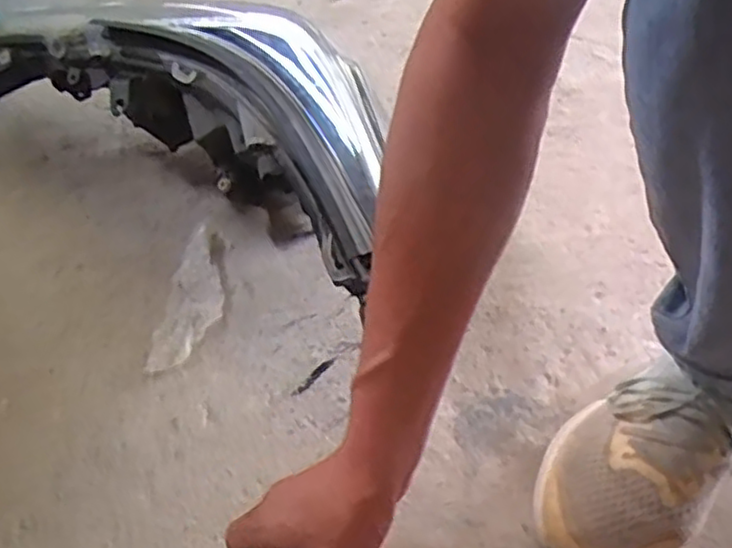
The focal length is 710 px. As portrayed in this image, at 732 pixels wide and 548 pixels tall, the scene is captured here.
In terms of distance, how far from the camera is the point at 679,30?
244 mm

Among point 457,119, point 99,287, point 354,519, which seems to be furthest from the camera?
point 99,287

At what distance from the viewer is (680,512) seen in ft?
1.583

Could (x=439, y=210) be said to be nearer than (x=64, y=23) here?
Yes

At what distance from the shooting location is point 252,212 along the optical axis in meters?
0.798

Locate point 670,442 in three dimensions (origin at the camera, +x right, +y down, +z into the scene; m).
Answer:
(0.212, 0.117, 0.495)

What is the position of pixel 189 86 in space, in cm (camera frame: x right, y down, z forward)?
(-18.2, -19.3, 73.2)

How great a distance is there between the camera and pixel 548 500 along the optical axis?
0.508m

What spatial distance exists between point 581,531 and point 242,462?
266mm

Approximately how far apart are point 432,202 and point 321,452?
0.287m

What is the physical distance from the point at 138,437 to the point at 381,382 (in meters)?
0.290

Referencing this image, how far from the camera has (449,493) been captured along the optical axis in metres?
0.563

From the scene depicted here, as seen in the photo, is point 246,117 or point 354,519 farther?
point 246,117

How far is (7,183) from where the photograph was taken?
0.876 m

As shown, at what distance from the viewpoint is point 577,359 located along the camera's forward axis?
0.648 meters

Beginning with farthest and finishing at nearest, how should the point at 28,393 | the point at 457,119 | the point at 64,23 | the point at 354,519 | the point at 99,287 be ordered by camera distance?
the point at 64,23 > the point at 99,287 > the point at 28,393 > the point at 354,519 > the point at 457,119

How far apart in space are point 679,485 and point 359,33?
2.964ft

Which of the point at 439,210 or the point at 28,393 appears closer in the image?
the point at 439,210

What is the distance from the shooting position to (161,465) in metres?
0.586

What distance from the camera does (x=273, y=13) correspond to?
2.439ft

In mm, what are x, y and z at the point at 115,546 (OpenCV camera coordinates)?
(-190, 207, 540)

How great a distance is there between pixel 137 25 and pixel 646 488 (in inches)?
27.98

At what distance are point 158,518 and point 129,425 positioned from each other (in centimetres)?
9.6
